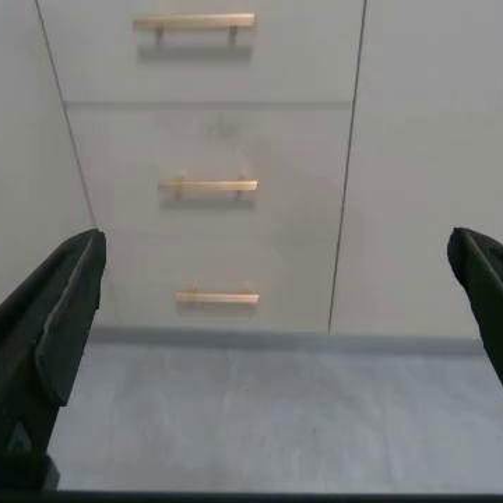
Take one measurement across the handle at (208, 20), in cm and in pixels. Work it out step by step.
True size ≈ 14.7 cm
Opposite edges: (133, 22), (254, 20)
Size in the image = √((254 − 133)² + (22 − 20)²) = 121 px
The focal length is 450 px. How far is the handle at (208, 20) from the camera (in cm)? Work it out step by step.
Depth = focal length × true size / size in the image = 450 × 14.7 / 121 = 54.7 cm
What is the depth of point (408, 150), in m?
0.641
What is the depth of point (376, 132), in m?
0.626
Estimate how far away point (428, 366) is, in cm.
89.8
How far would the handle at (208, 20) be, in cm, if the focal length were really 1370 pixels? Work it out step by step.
Depth = focal length × true size / size in the image = 1370 × 14.7 / 121 = 166.4 cm
